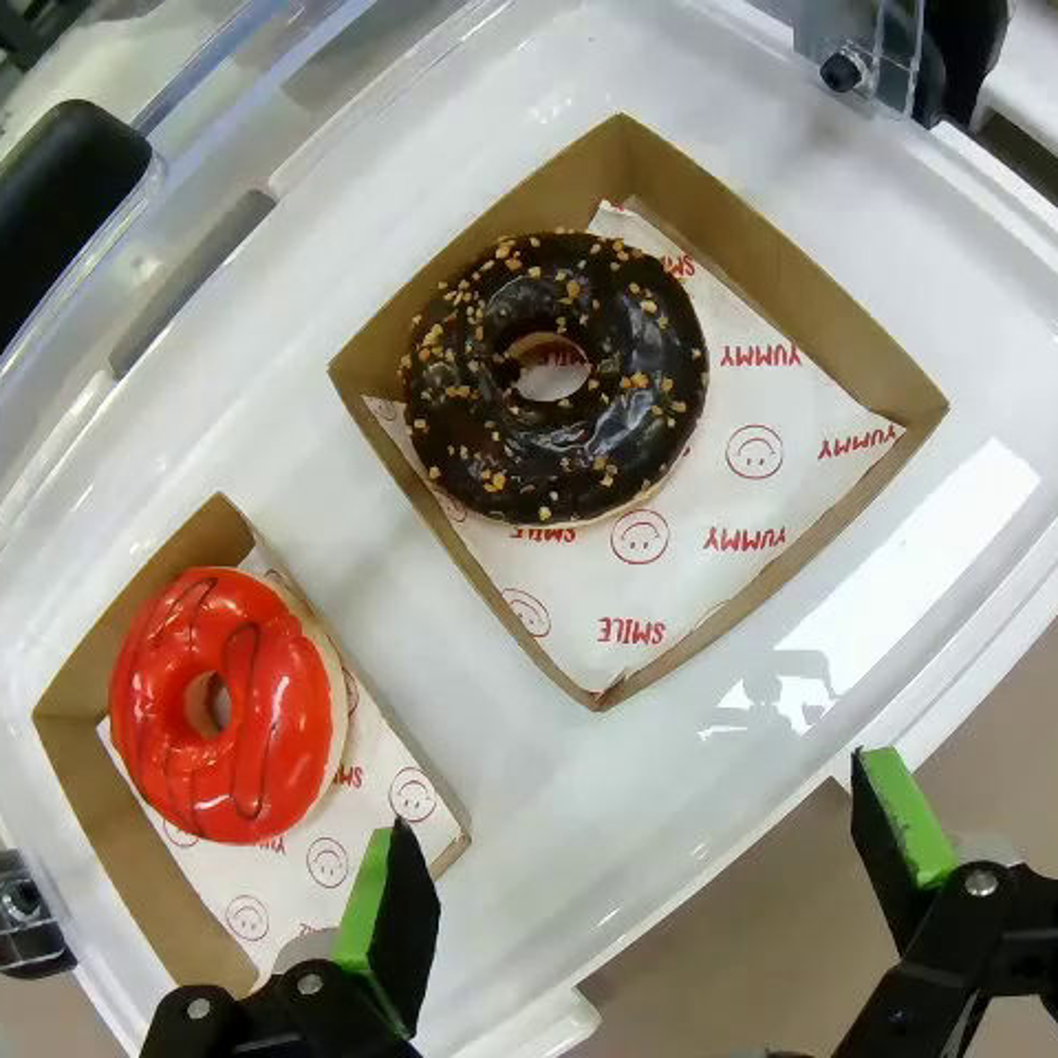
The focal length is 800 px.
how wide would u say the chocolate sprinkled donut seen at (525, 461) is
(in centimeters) 8.9 cm.
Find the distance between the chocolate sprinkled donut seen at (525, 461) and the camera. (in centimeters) 22.4 cm.
